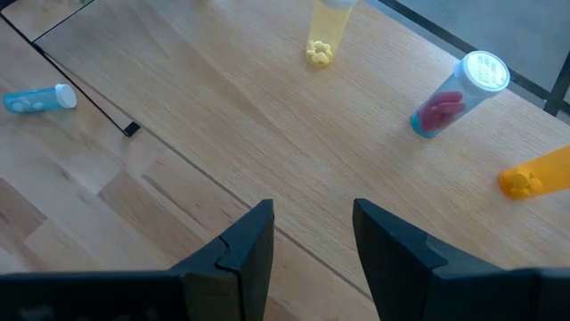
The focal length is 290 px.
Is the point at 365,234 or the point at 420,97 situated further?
the point at 420,97

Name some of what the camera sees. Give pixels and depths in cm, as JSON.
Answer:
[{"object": "orange bottle", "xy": [539, 174], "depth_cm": 17.4}]

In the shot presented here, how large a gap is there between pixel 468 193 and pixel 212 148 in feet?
0.570

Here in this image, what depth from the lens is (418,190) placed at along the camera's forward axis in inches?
7.50

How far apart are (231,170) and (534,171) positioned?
0.189 m

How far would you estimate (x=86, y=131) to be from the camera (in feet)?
1.091

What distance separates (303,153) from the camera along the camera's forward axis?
0.192 m

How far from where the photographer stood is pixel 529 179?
0.587 feet

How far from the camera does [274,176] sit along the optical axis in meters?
0.185

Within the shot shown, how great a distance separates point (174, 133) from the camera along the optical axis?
0.188 m

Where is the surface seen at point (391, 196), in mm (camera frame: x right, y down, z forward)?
(66, 23, 187)

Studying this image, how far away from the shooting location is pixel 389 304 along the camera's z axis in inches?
3.06

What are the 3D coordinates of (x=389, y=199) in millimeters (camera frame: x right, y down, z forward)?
(64, 25, 187)

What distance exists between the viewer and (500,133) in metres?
0.212

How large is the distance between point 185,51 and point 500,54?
1971 millimetres

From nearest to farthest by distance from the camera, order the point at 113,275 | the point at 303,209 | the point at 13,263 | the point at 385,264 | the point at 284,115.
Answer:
the point at 113,275 < the point at 385,264 < the point at 303,209 < the point at 284,115 < the point at 13,263

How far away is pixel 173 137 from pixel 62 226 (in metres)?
0.210
